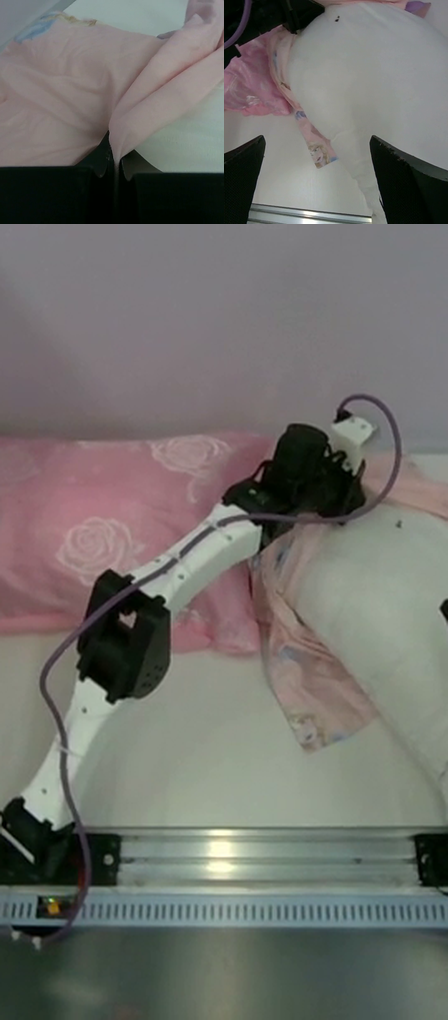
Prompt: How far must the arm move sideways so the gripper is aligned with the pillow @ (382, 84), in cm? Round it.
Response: Right: 9 cm.

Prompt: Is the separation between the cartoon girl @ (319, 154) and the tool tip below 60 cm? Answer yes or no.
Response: Yes.

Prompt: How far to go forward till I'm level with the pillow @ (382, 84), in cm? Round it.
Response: 12 cm.

